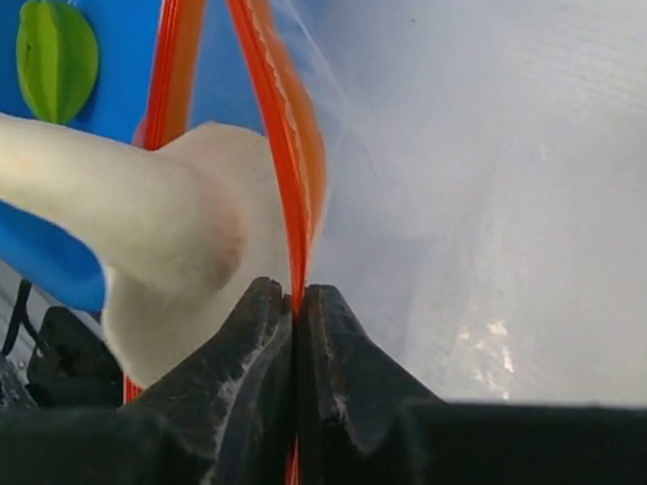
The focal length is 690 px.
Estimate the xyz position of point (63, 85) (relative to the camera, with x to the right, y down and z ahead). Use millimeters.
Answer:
(-190, -115, 493)

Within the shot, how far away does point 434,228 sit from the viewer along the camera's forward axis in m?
0.367

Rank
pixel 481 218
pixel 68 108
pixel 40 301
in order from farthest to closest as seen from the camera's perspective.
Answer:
pixel 40 301 → pixel 68 108 → pixel 481 218

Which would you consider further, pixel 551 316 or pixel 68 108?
pixel 68 108

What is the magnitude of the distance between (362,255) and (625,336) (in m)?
0.142

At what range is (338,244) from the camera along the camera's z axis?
1.315ft

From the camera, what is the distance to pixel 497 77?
1.139 feet

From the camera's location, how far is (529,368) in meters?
0.338

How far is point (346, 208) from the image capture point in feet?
1.302

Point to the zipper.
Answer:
[271, 69]

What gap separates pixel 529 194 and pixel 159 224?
9.74 inches

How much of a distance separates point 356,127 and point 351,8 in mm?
70

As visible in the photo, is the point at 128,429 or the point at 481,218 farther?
the point at 481,218

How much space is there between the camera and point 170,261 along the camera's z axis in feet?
0.434

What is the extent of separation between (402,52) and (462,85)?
41 mm

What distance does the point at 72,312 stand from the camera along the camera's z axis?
533 mm

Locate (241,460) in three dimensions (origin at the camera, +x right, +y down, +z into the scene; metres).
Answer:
(-0.008, 0.022, 0.070)

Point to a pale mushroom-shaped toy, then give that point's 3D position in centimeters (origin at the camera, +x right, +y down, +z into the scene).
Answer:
(116, 189), at (-3.9, -1.0, 12.7)

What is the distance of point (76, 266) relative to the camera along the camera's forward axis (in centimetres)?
34.8
